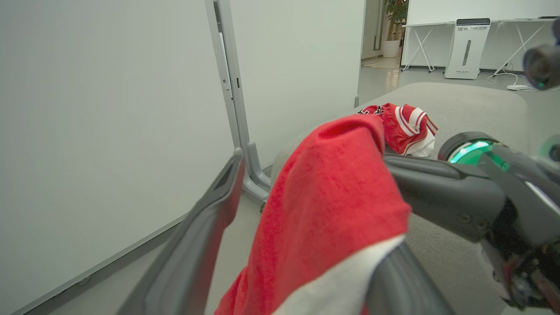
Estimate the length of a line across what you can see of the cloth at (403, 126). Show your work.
True size ≈ 14.5 cm
Edge pixels: (383, 105), (430, 154)
Apparent size = √((430 − 383)² + (154 − 105)²) = 68 px
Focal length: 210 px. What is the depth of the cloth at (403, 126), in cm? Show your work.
Depth = focal length × true size / apparent size = 210 × 14.5 / 68 = 44.8 cm
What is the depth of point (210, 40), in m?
0.680
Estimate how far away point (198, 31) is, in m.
0.646
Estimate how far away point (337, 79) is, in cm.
124.1
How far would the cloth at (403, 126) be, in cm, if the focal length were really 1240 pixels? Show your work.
Depth = focal length × true size / apparent size = 1240 × 14.5 / 68 = 264.4 cm
